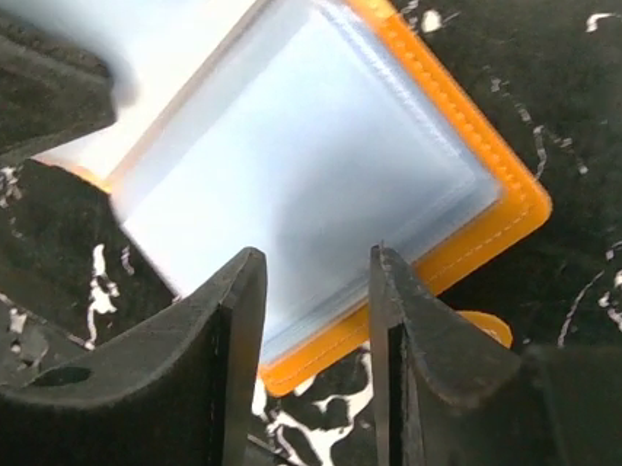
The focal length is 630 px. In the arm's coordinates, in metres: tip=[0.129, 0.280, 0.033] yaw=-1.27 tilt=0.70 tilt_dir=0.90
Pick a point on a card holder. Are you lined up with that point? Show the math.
Card holder: at (300, 144)
Spot straight below the gripper: (332, 245)
Gap right in the picture ≈ -0.009 m
Gap up in the picture ≈ 0.025 m
Picture right, in the arm's axes = (cos(yaw), sin(yaw)) = (cos(-1.27), sin(-1.27)) = (0.296, -0.955)
Picture up, in the arm's axes = (-sin(yaw), cos(yaw)) = (0.955, 0.296)
Move = gap right * picture right + gap up * picture up = -0.009 * (0.296, -0.955) + 0.025 * (0.955, 0.296) = (0.021, 0.016) m
Target = tip + move = (0.129, 0.280) + (0.021, 0.016) = (0.150, 0.296) m
Distance to move = sqrt(0.021^2 + 0.016^2) = 0.026 m
Lined up (within 0.02 m)? 0.026 >= 0.02, so no
